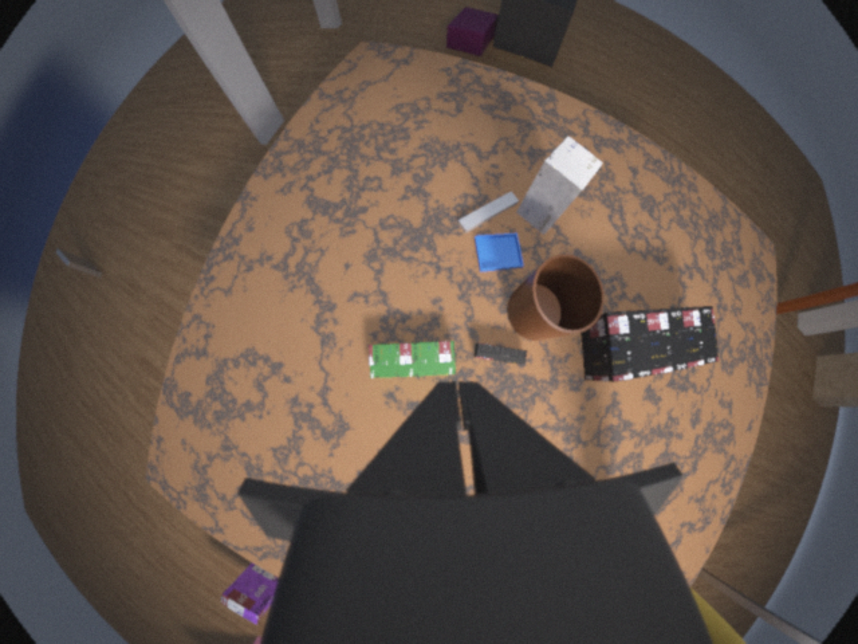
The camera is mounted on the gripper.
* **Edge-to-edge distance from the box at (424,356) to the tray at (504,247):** 109 mm
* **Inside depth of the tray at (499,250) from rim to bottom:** 9 mm
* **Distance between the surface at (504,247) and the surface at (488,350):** 157 mm
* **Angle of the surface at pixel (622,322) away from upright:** 90 deg
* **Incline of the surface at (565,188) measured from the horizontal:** 90 deg
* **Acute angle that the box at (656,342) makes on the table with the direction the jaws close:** 3 deg
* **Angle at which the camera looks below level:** 82 deg
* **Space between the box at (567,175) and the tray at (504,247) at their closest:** 34 mm
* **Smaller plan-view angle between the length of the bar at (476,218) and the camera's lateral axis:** 33 deg
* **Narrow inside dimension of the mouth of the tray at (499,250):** 48 mm
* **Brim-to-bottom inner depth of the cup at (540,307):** 118 mm
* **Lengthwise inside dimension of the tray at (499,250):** 60 mm
